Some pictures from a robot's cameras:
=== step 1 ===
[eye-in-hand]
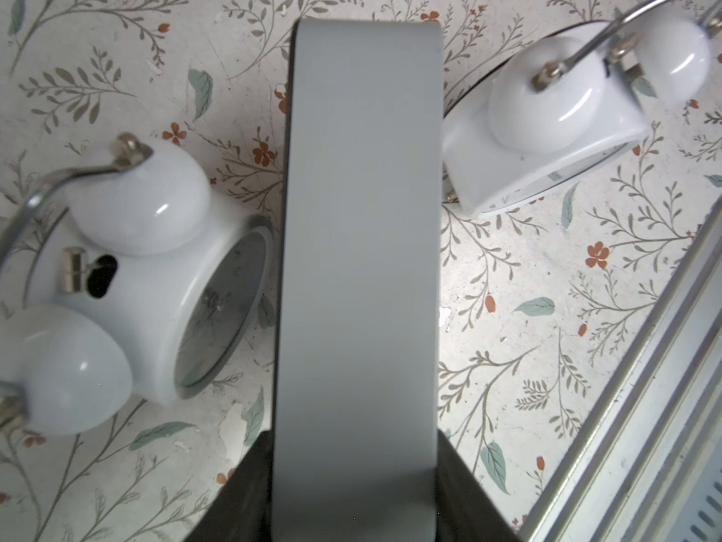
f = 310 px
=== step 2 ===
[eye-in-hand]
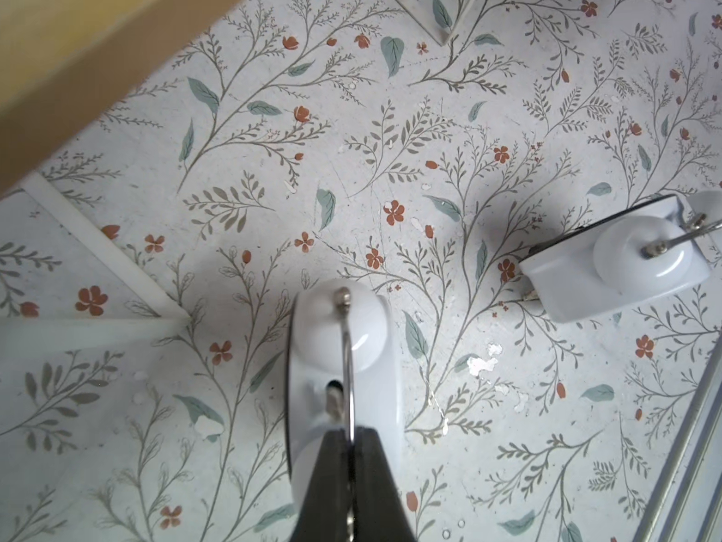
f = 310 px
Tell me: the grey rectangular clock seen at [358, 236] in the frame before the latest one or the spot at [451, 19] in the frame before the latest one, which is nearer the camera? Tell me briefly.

It's the grey rectangular clock seen at [358, 236] in the frame before the latest one.

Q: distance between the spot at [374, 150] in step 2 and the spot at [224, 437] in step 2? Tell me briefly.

Roughly 20.2 cm.

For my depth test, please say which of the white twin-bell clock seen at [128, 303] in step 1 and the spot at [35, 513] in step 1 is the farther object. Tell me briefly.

The spot at [35, 513] in step 1.

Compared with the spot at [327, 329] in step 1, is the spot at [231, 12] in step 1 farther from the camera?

yes

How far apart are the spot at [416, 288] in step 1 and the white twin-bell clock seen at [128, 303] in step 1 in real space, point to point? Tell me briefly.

Best guess: 7.5 cm.

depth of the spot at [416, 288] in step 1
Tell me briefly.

Close to 7.0 cm.

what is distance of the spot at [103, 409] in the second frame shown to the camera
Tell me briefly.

Close to 17.4 cm.

